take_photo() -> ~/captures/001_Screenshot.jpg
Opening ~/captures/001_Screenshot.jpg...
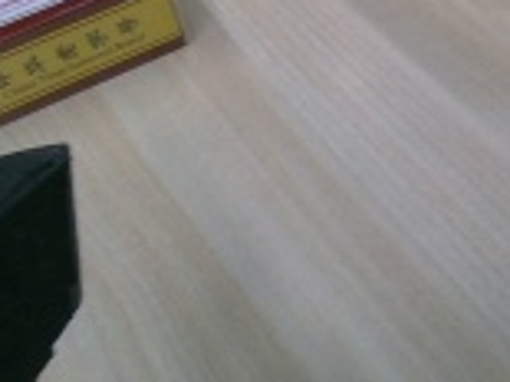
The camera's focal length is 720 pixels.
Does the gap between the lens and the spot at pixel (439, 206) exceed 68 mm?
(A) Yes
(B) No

A

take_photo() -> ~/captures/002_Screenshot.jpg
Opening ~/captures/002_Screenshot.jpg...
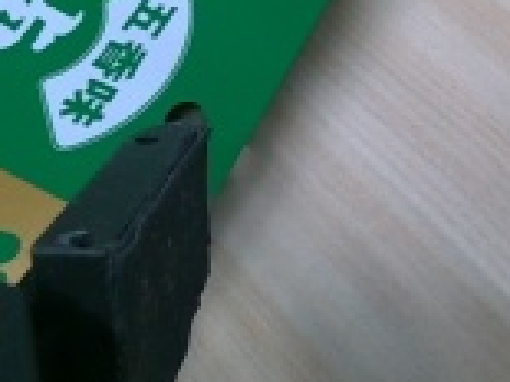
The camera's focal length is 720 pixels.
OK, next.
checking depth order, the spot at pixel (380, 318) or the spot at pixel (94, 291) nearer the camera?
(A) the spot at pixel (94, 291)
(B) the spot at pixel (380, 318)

A

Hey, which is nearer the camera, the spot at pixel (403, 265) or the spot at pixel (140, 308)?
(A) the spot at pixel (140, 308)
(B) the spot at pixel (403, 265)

A

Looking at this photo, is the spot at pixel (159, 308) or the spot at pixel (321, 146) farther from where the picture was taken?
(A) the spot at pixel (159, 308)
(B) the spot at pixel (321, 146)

B

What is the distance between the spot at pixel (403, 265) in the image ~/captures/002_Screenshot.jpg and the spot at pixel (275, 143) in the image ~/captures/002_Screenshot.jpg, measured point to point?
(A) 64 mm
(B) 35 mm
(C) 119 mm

B

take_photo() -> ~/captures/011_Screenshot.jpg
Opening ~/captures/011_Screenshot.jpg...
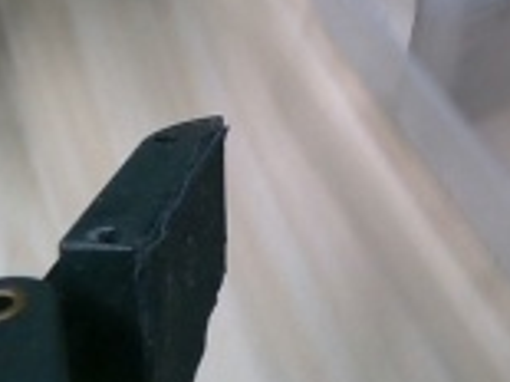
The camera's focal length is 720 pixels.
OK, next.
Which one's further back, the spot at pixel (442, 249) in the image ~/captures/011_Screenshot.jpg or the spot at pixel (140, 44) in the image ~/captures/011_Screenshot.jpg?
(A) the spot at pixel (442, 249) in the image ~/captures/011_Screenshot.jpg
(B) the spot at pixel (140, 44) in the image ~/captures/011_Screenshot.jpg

B

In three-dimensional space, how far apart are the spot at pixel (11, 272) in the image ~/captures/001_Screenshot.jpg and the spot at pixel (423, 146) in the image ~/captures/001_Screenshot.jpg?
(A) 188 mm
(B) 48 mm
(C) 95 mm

C

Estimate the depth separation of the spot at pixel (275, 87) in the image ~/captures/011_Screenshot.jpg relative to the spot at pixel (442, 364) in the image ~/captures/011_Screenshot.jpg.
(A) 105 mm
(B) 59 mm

B

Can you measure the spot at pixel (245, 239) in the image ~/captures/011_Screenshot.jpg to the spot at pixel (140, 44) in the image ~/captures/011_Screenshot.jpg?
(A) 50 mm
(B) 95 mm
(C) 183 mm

B

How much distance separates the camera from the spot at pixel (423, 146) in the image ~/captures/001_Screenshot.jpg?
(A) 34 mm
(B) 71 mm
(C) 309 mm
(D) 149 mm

D

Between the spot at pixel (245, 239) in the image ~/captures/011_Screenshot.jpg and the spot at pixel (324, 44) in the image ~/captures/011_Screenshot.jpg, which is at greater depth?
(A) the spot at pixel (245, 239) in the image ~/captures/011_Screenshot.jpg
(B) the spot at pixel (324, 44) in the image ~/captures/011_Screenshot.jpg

B

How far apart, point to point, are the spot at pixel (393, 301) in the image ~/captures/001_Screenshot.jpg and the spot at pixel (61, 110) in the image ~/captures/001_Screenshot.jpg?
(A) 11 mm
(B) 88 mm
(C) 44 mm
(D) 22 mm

B

